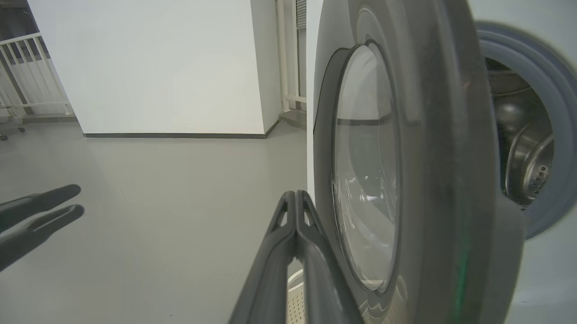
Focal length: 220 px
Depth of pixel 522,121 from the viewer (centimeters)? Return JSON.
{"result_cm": 43.6}
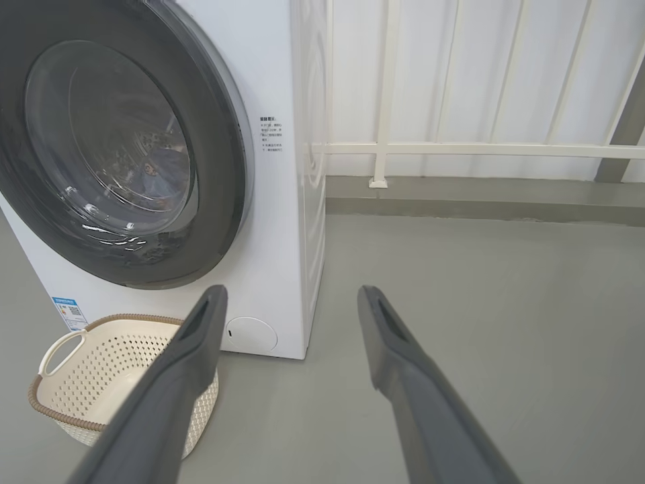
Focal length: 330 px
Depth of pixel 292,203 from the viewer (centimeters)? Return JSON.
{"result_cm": 46.6}
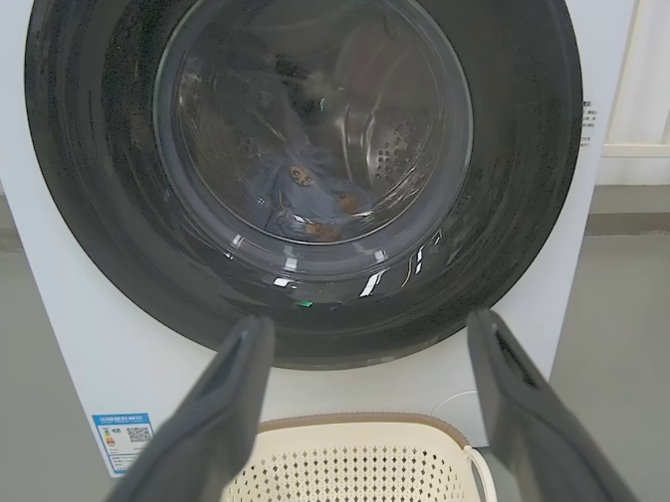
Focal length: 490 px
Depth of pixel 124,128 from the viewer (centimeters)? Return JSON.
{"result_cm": 42.6}
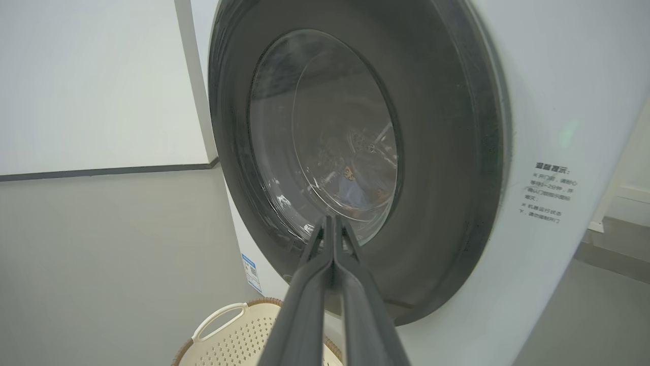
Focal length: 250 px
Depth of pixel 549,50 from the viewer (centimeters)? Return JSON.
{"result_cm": 14.1}
